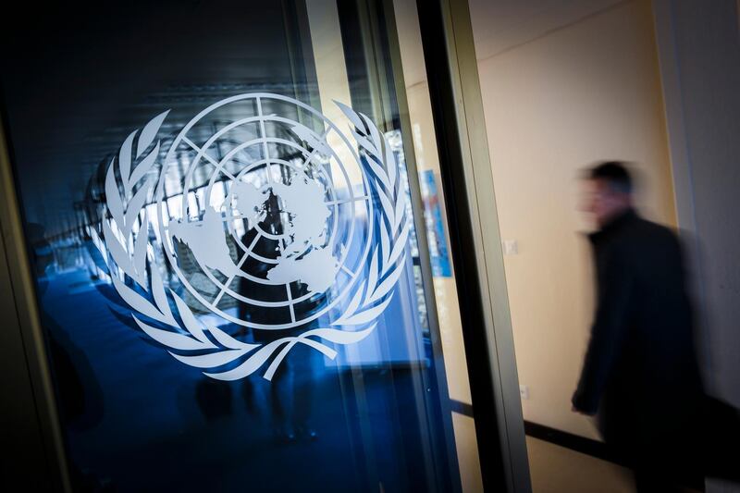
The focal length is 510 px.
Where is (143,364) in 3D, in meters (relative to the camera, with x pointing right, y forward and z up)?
(-0.39, 0.88, -0.20)

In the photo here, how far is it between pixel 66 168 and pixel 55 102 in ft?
0.36

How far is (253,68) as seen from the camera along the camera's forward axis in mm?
1003

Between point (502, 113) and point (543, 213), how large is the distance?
58cm

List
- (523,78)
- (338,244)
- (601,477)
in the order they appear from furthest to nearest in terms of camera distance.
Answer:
(523,78) → (601,477) → (338,244)

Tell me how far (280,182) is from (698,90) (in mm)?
2011

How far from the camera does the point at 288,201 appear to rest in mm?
1020

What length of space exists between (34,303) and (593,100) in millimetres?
2464

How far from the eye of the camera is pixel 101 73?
0.86m

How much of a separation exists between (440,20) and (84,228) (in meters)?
0.96

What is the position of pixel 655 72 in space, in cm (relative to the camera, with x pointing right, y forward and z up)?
(129, 229, 78)

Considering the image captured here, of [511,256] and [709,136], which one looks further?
[511,256]

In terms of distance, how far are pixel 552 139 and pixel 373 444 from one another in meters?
1.98

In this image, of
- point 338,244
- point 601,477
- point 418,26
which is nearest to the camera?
point 338,244

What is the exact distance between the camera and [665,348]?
1969 millimetres

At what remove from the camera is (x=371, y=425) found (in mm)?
1167

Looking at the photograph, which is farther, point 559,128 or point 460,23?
point 559,128

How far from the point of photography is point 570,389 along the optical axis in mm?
2639

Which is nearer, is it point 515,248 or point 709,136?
point 709,136

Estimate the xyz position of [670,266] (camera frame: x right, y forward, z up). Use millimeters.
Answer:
(1154, 1954, -78)

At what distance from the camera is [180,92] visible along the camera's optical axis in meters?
0.93

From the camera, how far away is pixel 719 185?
2135 mm

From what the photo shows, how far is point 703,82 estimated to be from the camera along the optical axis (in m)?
2.13
